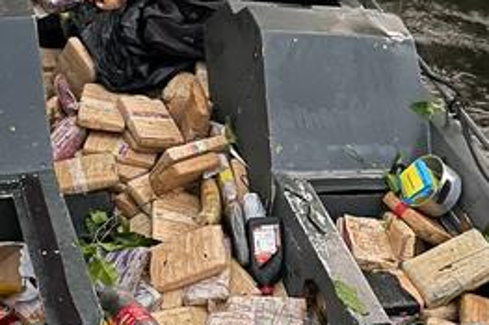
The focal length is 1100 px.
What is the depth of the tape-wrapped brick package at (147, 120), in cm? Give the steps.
Edge pixels: (126, 95), (159, 153)
Actual size ~ 24.7 cm
Size in pixels = sqrt((159 - 126)**2 + (153 - 95)**2) = 67 px
Distance = focal length * actual size / size in pixels = 1100 * 24.7 / 67 = 405.5 cm
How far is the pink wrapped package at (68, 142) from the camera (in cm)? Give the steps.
Edge pixels: (66, 117), (66, 160)
Actual size ~ 16.0 cm
Size in pixels = 160 - 117 = 43 px
Distance = focal length * actual size / size in pixels = 1100 * 16.0 / 43 = 409.3 cm
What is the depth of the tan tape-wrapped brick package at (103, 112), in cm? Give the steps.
Edge pixels: (96, 83), (96, 132)
Actual size ~ 18.2 cm
Size in pixels = 132 - 83 = 49 px
Distance = focal length * actual size / size in pixels = 1100 * 18.2 / 49 = 408.6 cm
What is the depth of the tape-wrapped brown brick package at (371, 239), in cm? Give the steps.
Edge pixels: (358, 216), (377, 270)
Actual size ~ 19.2 cm
Size in pixels = sqrt((377 - 358)**2 + (270 - 216)**2) = 57 px
Distance = focal length * actual size / size in pixels = 1100 * 19.2 / 57 = 370.5 cm
